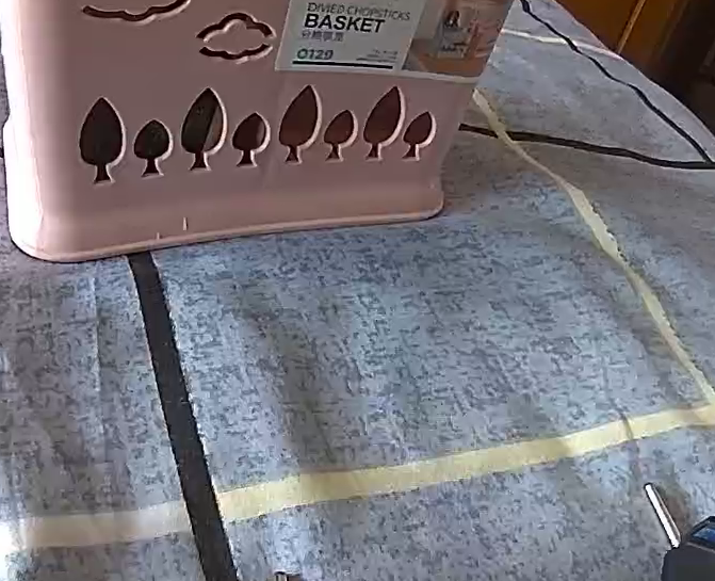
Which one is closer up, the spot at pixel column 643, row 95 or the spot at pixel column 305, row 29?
The spot at pixel column 305, row 29.
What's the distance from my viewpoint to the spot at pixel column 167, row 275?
Roughly 175 millimetres.
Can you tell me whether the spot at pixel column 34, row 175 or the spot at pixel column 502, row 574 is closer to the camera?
The spot at pixel column 502, row 574.
